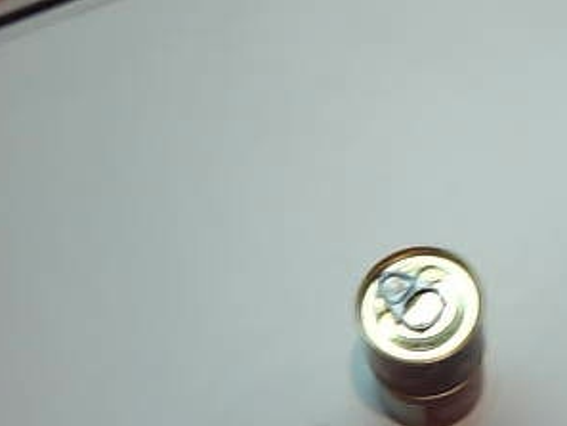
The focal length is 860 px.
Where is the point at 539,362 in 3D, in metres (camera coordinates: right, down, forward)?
(0.123, 0.073, 0.415)

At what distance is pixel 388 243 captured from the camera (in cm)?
47.0

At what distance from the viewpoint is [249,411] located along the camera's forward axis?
43.4 centimetres

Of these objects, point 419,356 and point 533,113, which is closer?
point 419,356

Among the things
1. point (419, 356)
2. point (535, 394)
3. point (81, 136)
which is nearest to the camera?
point (419, 356)

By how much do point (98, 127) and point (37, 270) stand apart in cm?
10.1

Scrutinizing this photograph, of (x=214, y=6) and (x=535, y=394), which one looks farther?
(x=214, y=6)

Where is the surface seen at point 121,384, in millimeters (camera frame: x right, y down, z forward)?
(-78, 83, 457)

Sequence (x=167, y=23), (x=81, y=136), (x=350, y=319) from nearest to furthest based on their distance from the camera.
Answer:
(x=350, y=319)
(x=81, y=136)
(x=167, y=23)

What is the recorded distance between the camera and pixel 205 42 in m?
0.587

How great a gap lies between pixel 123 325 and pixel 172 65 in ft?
0.609

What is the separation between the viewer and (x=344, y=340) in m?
0.444

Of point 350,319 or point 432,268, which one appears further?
point 350,319

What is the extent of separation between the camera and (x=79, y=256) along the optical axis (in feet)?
1.664

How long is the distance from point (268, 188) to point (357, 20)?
5.69 inches

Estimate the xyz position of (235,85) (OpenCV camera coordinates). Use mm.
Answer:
(-31, -82, 559)

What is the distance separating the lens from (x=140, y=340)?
0.469 m

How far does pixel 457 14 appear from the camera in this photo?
55.9 cm

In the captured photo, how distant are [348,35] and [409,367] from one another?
27.6cm

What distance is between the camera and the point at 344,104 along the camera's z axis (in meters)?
0.533

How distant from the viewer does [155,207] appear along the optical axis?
1.694 feet

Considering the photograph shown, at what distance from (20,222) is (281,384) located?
0.190 meters

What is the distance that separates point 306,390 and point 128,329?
4.00 inches
